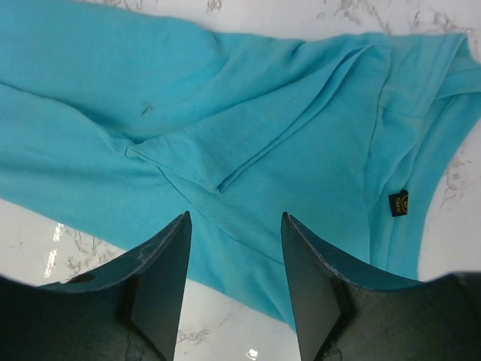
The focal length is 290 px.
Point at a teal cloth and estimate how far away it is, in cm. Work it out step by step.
Location: (140, 119)
Edges: (220, 291), (242, 34)
Apparent size = √((242 − 220)² + (291 − 34)²) = 258 px
True size ≈ 20.6 cm
Distance from the camera = focal length × true size / apparent size = 290 × 20.6 / 258 = 23.2 cm
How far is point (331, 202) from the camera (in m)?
0.21
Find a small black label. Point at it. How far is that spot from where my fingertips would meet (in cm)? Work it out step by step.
Where the fingertips would meet: pixel (235, 222), depth ≈ 14.9 cm
Small black label: pixel (398, 201), depth ≈ 20.6 cm
Forward = object depth − fingertip depth = 20.6 − 14.9 = 5.7 cm
Right of the fingertips ≈ 11.5 cm
Down from the fingertips ≈ -0.7 cm
Straight-line distance = √(forward² + right² + down²) = √(5.7² + 11.5² + (-0.7)²) = 12.9 cm
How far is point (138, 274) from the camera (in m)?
0.08
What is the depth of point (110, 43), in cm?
24.9
